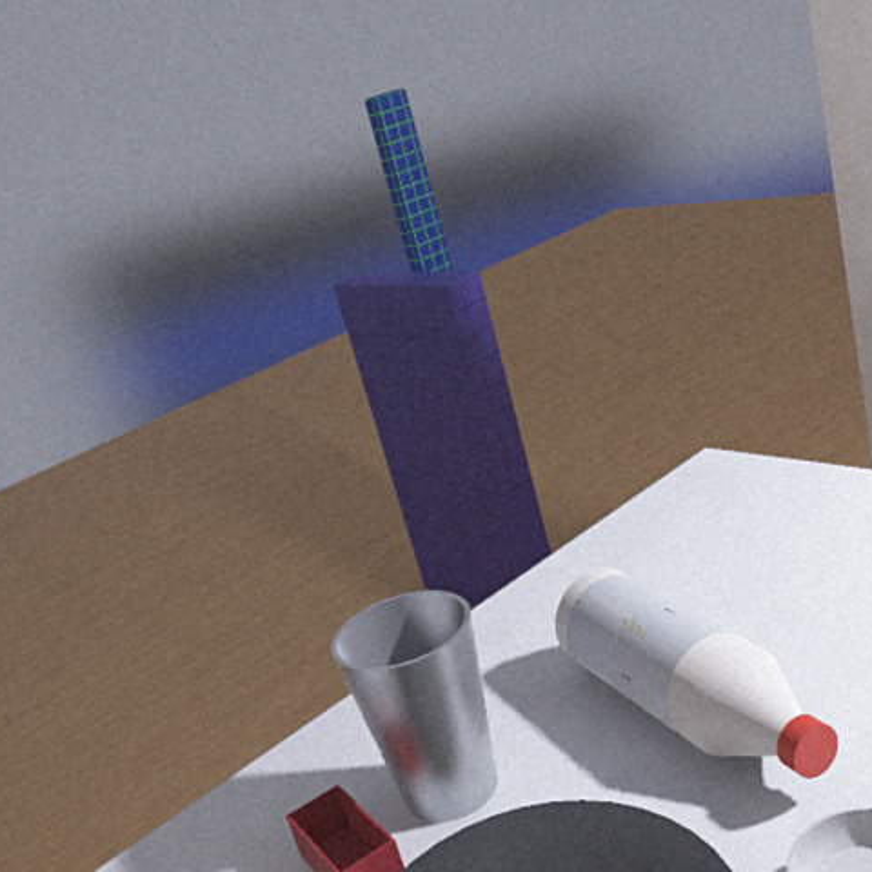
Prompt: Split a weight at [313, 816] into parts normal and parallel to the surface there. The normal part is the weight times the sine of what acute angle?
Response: ~0 deg.

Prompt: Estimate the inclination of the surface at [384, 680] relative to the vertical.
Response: ~6 deg.

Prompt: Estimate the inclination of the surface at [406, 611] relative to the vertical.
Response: ~6 deg.

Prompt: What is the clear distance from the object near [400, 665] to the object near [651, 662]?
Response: ~8.0 centimetres.

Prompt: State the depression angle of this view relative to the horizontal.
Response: ~19 deg.

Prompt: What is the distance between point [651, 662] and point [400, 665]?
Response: ~15.1 centimetres.

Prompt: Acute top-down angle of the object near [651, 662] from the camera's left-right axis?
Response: ~64 deg.

